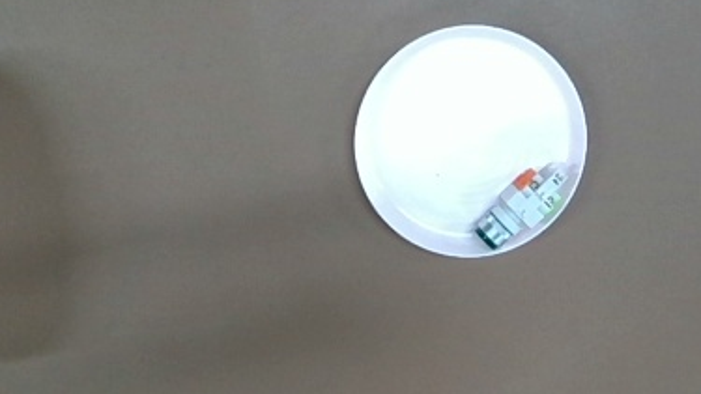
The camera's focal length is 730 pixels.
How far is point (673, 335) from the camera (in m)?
0.623
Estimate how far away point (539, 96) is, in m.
0.580
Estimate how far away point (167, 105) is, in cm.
58.7
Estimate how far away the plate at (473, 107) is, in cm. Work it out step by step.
Actual size ≈ 18.6 cm
Opposite edges: (388, 224), (554, 59)
Apparent size = √((554 - 388)² + (224 - 59)²) = 234 px
Depth = focal length × actual size / apparent size = 730 × 18.6 / 234 = 58.0 cm
